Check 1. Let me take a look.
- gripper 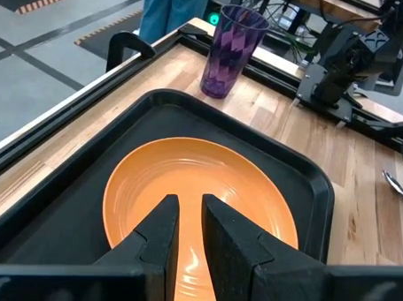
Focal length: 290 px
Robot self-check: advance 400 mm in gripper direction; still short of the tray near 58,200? No
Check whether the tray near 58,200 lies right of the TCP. No
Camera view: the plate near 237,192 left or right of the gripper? Right
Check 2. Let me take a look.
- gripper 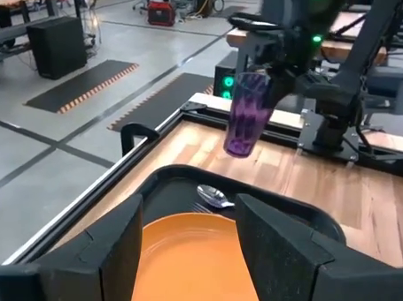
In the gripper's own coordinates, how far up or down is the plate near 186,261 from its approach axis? Down: 241 mm
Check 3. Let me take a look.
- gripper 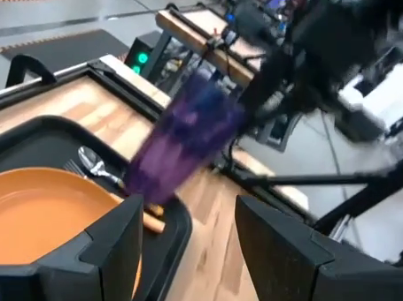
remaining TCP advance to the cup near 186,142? 202 mm
